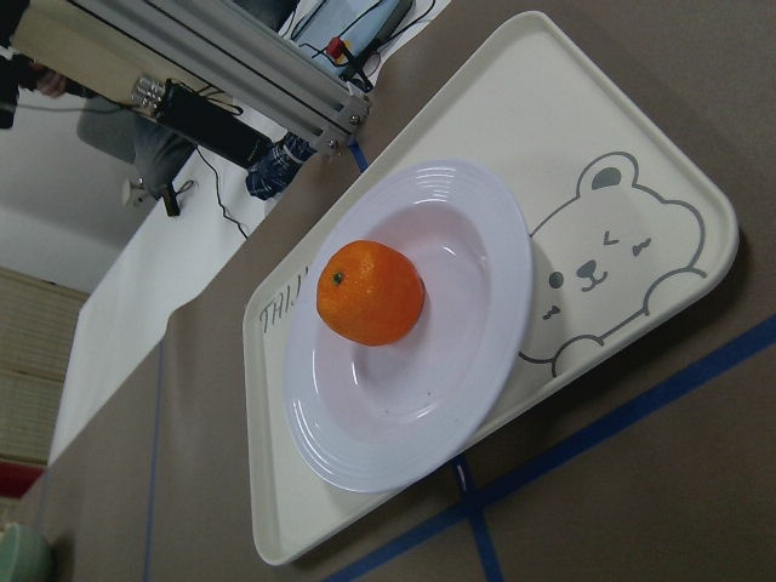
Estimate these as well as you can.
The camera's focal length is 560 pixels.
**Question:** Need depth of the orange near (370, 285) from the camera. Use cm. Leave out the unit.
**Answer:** 36.0

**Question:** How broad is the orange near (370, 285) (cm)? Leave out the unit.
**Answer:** 7.3

